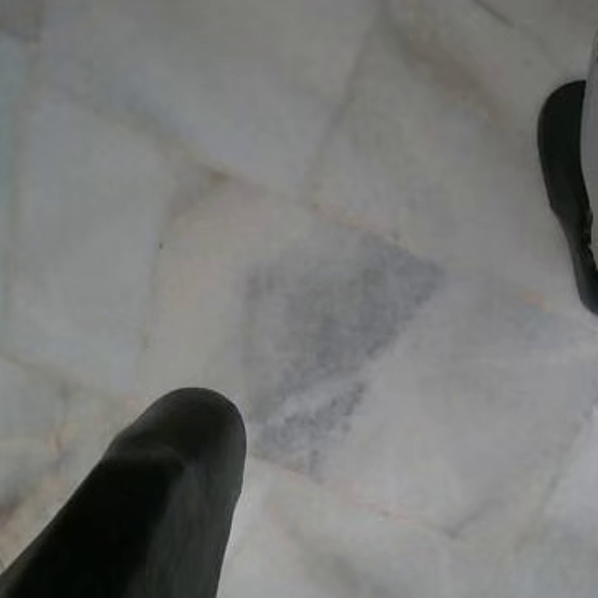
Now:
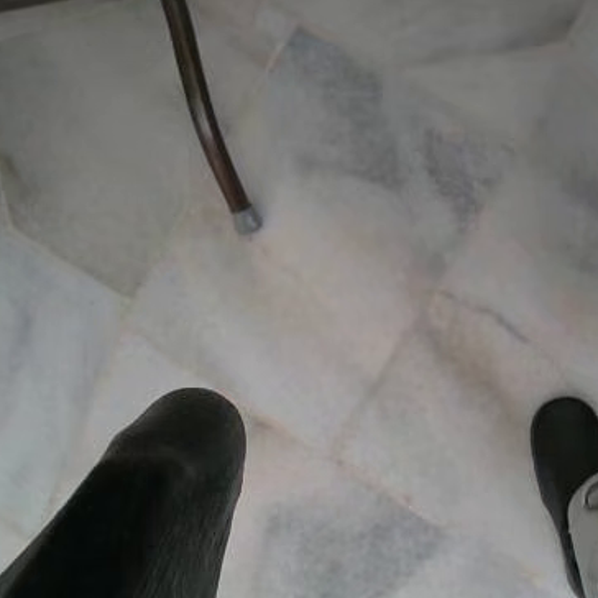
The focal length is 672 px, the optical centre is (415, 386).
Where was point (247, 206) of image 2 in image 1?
out of view
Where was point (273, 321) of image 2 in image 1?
[208, 46]
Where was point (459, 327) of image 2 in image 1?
[428, 20]
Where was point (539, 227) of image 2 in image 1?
out of view
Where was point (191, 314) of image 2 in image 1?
[109, 53]
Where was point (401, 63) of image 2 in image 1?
out of view
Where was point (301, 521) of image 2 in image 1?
[283, 279]
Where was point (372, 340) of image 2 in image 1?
[328, 53]
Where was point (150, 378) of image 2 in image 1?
[80, 141]
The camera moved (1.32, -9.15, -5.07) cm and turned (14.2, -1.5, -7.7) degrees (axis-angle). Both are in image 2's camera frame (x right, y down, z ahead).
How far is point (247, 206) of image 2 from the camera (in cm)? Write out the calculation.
Same point in image 1: out of view, so can't triangulate
Depth ≈ 63.1 cm
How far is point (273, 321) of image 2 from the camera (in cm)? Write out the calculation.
Same point in image 1: (208, 46)
Lens distortion: small
With the camera's turn undone = (208, 46) rotated by (-14.2, 1.5, 7.7) degrees = (277, 216)
Parallax in y = 216 − 321 = -105 px
Pixels from centre = 216 − 386 = -170 px
Depth = (focal length × move down − pixels from centre × move ahead) ÷ parallax = (672 × (-9.15) − (-170) × (-5.07)) ÷ (-105) = (-6148.8 − 861.9) ÷ (-105) = -7010.7 ÷ (-105) = 66.8 cm
